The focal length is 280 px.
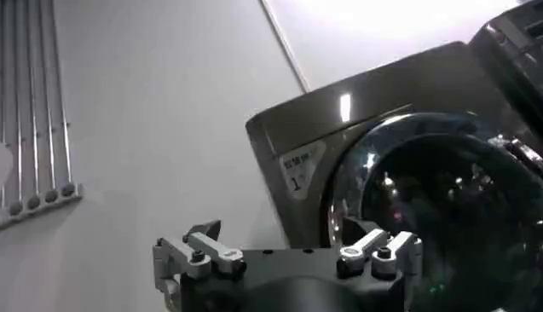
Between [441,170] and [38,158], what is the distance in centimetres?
195.5

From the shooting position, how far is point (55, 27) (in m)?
2.008

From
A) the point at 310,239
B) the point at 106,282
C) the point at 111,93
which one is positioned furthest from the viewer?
the point at 111,93

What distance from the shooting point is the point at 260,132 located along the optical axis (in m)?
0.736

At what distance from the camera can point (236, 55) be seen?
1744 mm

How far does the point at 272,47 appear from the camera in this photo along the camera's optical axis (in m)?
1.741

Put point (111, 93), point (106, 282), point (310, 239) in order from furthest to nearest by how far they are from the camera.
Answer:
point (111, 93), point (106, 282), point (310, 239)

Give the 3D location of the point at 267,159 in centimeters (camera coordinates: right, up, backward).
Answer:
(-1.1, -1.0, -71.1)

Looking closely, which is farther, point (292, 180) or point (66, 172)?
point (66, 172)

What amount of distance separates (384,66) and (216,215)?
1001 millimetres

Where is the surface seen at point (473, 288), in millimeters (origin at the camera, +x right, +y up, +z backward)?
(437, -287, -600)

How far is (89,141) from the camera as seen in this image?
1.609 m

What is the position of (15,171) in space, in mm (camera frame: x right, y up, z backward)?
(-1423, -88, -1555)

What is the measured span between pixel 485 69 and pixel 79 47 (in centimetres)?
226.6

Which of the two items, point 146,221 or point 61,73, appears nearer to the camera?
point 146,221

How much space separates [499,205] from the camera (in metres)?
0.630

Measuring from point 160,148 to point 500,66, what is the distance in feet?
4.857

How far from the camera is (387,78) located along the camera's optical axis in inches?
29.08

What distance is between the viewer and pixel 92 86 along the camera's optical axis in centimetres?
176.7

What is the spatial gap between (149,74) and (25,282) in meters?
1.266

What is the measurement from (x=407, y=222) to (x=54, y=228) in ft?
5.391

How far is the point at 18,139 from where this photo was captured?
1.643 meters

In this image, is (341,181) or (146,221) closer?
(341,181)
